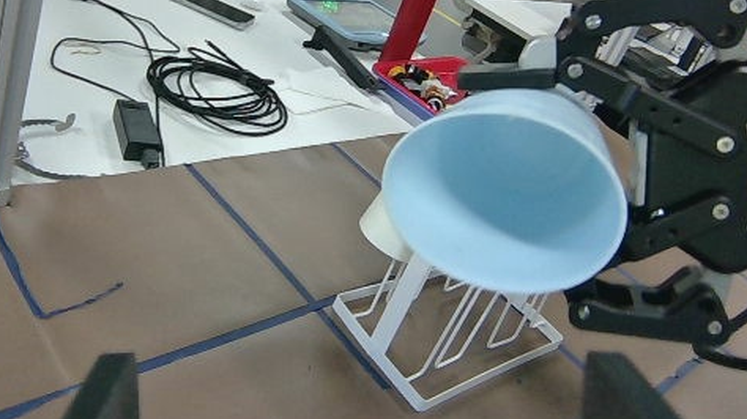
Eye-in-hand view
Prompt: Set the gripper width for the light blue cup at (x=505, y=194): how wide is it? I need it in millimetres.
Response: Approximately 92 mm.

